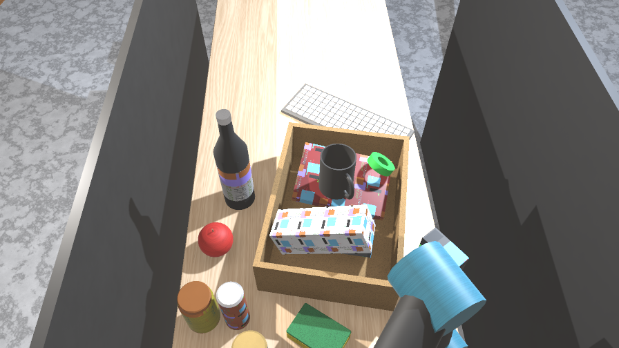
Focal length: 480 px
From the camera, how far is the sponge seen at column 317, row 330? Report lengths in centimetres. 98.7cm
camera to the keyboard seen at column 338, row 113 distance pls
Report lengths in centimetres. 137.5cm
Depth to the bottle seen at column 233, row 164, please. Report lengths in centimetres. 105.6cm
